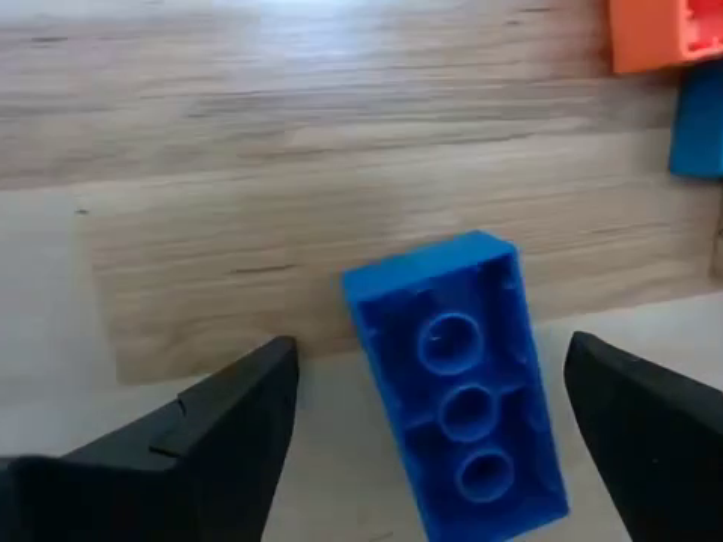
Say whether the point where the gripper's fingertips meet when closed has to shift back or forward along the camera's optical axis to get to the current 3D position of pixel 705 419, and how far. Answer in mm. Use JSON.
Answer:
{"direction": "back", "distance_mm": 45}

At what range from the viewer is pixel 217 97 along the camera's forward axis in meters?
0.099

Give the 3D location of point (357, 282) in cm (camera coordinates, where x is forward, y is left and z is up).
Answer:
(10.5, 0.1, -0.2)

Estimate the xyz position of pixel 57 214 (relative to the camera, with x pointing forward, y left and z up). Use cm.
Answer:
(10.0, 6.0, 1.1)

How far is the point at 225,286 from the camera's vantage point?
0.358 ft

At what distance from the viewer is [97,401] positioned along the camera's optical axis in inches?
4.35

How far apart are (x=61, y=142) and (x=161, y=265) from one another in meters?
0.030

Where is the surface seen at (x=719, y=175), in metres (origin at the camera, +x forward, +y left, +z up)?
(0.104, -0.080, 0.021)

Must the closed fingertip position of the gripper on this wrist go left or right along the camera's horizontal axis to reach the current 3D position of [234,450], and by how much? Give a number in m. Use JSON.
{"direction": "left", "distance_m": 0.035}

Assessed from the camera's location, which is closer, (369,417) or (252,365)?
(252,365)

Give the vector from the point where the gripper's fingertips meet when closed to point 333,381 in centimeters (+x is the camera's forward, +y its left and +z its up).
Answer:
(1.1, 2.2, -0.7)

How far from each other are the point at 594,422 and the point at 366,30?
3.55 inches

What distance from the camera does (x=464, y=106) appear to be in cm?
10.8

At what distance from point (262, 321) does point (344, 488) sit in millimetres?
52

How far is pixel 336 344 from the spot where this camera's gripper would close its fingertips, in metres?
0.023

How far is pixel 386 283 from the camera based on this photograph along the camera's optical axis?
100mm

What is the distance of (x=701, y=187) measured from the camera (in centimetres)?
12.3

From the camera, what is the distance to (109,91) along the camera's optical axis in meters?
0.096

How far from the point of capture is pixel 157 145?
9.9cm

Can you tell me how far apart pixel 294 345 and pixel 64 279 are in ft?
0.162

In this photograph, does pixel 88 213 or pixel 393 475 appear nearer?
pixel 88 213

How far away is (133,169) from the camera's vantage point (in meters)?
0.100

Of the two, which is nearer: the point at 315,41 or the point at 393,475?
the point at 315,41

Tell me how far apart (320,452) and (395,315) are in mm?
45

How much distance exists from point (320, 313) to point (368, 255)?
1.8 centimetres
